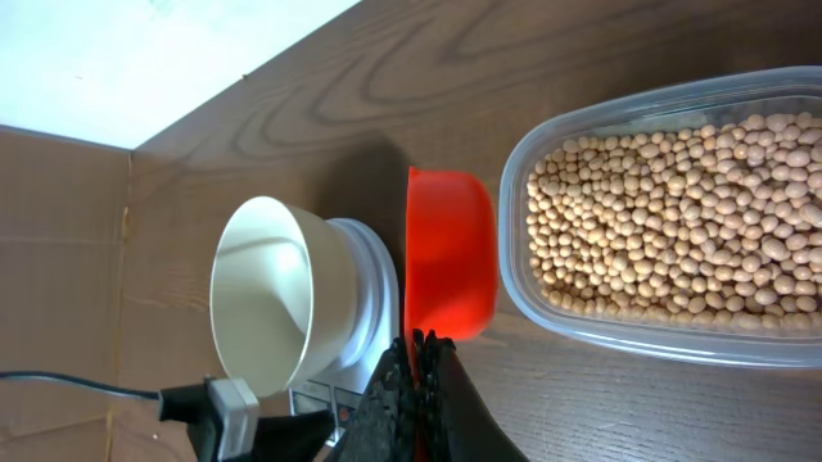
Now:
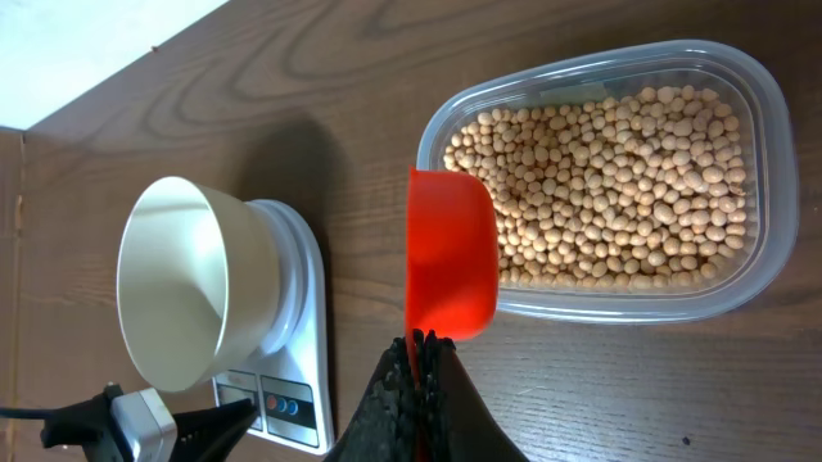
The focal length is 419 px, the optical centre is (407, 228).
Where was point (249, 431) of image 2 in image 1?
[327, 443]
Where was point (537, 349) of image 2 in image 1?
[621, 382]
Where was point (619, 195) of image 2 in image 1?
[720, 228]
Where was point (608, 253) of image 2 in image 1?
[707, 288]
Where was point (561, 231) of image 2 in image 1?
[653, 263]
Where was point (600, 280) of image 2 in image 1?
[697, 316]
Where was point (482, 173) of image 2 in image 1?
[566, 201]
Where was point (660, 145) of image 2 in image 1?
[770, 176]
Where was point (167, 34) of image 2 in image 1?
[257, 63]
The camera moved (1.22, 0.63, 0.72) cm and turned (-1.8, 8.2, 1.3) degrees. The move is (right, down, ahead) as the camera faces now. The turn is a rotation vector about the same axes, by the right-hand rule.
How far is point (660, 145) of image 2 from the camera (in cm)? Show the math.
In image 1: (770, 176)
Lens distortion: small
Corrected for the turn = (770, 176) rotated by (1.8, -8.2, -1.3) degrees = (676, 162)
Parallax in y = 162 - 145 = 17 px
Pixels from centre = 162 - 228 = -66 px
Depth = (focal length * move down - pixels from centre * move ahead) / parallax = (419 * 0.63 - (-66) * 0.72) / 17 = (263.97 - (-47.52)) / 17 = 311.49 / 17 = 18.3 cm
